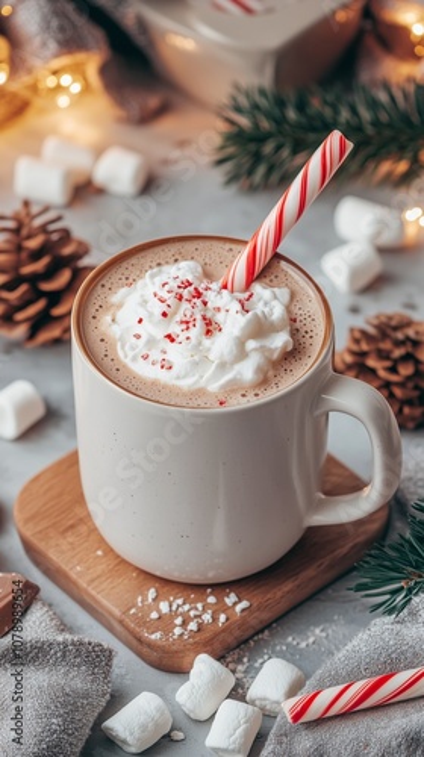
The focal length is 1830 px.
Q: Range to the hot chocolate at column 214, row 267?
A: 67.0 centimetres.
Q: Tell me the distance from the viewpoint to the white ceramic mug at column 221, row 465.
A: 62.0 centimetres.
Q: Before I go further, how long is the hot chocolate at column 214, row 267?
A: 8.5 centimetres.
